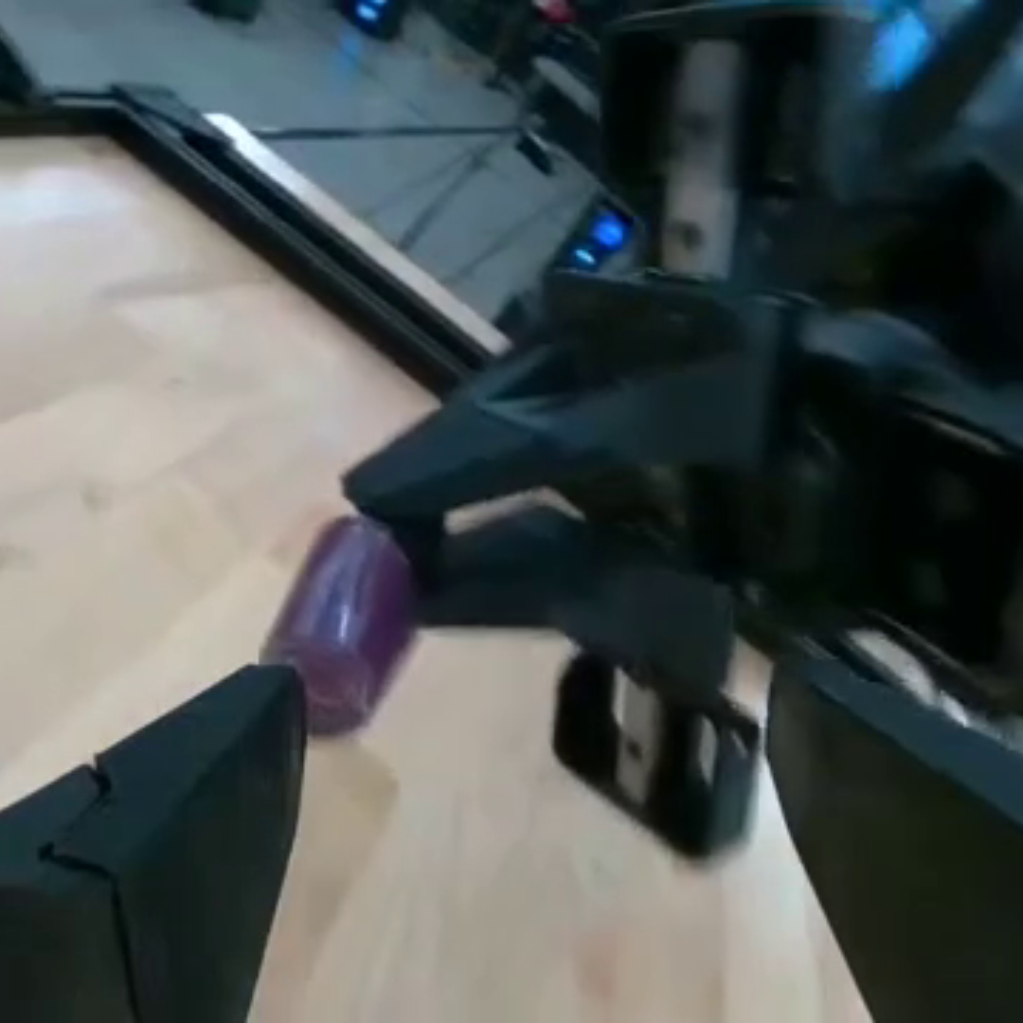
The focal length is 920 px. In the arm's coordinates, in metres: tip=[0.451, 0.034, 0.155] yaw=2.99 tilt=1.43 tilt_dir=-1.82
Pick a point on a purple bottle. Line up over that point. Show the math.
Purple bottle: at (342, 629)
Spot straight below the gripper: below the picture
Error right in the picture: about -0.018 m
Error up in the picture: about 0.017 m
Picture right, in the arm's axes = (cos(yaw), sin(yaw)) = (cos(2.99), sin(2.99)) = (-0.989, 0.151)
Picture up, in the arm's axes = (-sin(yaw), cos(yaw)) = (-0.151, -0.989)
Move = error right * picture right + error up * picture up = -0.018 * (-0.989, 0.151) + 0.017 * (-0.151, -0.989) = (0.015, -0.020) m
New position = tip + move = (0.451, 0.034) + (0.015, -0.020) = (0.466, 0.014) m
Distance to move = sqrt(0.015^2 + (-0.020)^2) = 0.025 m
Lined up to begin with (within 0.02 m)? 0.025 >= 0.02, so no
